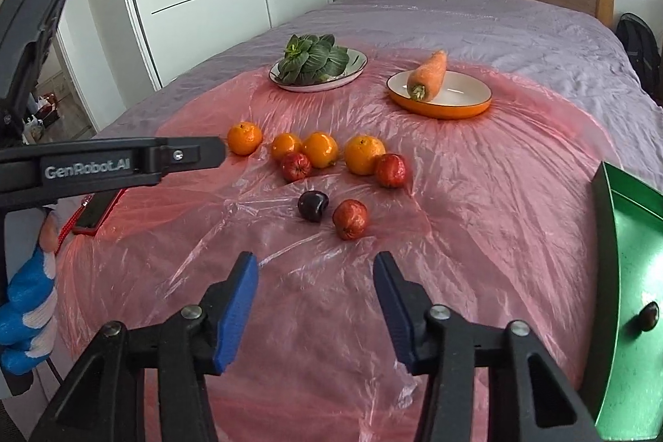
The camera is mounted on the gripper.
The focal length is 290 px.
The red apple at column 350, row 219 is roughly 1.1 inches across.
The real width of the bright red round fruit at column 391, row 173 is roughly 1.2 inches.
The nearly black round fruit at column 312, row 202 is roughly 1.0 inches across.
Comparing how far the bright red round fruit at column 391, row 173 and the pink sheet at column 491, row 225 are from the camera, the farther is the bright red round fruit.
Straight-line distance, the bright red round fruit at column 391, row 173 to the pink sheet at column 491, row 225: 4.1 inches.
